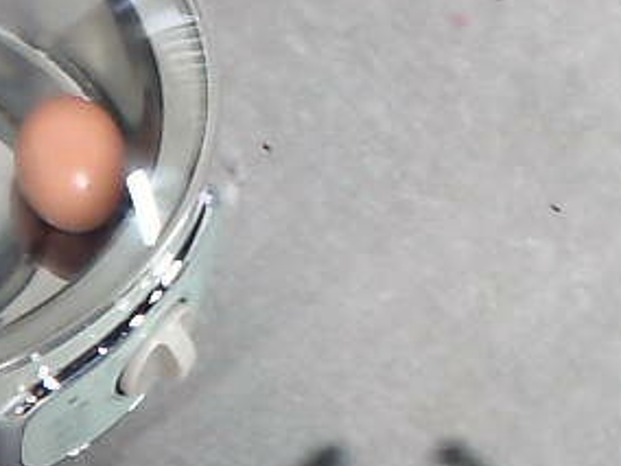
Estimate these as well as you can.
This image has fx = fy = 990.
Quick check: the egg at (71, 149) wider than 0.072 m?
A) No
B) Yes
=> A) No
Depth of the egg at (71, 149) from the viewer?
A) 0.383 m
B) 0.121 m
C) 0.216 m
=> A) 0.383 m
